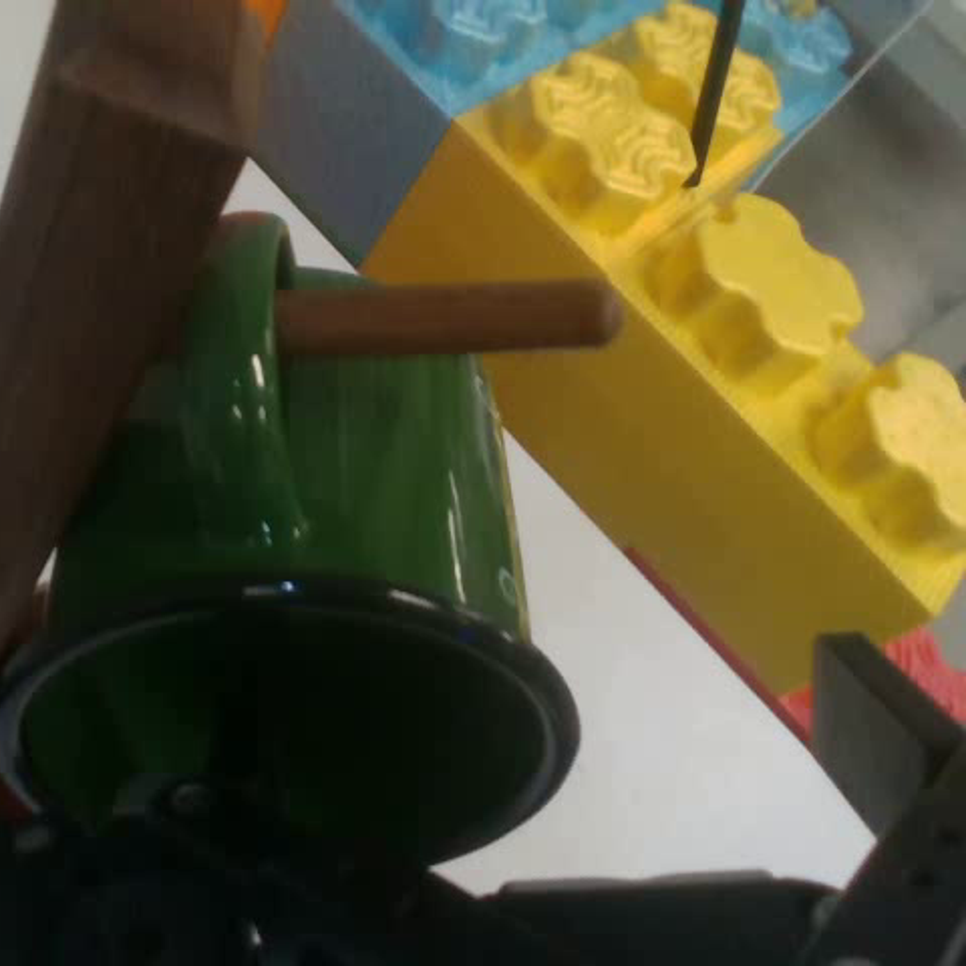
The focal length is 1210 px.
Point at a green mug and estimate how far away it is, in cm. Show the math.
Pixel: (288, 614)
Edges: (96, 482), (576, 727)
Size in pixels = sqrt((576 - 96)^2 + (727 - 482)^2) = 539 px
True size ≈ 8.5 cm
Distance = focal length * true size / size in pixels = 1210 * 8.5 / 539 = 19.1 cm
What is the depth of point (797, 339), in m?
0.871
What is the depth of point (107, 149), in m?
0.134
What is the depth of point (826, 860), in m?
0.501
